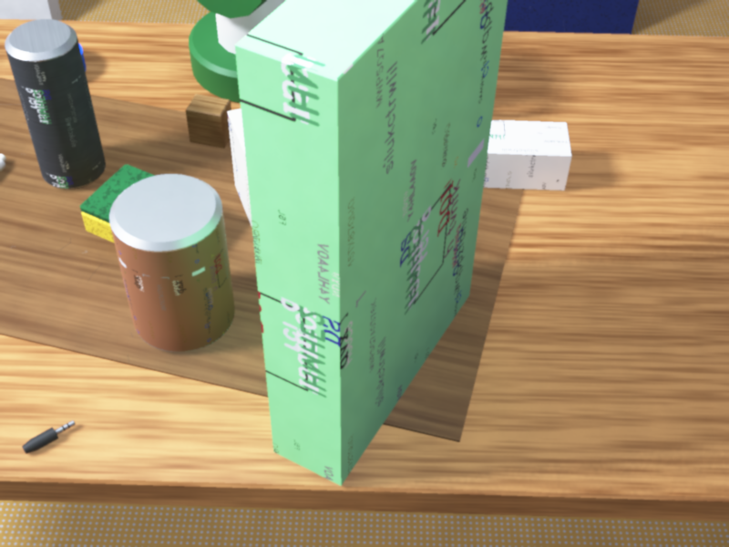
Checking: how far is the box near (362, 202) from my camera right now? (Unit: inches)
19.6 inches.
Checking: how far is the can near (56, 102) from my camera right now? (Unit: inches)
30.5 inches.
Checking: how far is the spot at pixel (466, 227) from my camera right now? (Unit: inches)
27.0 inches.
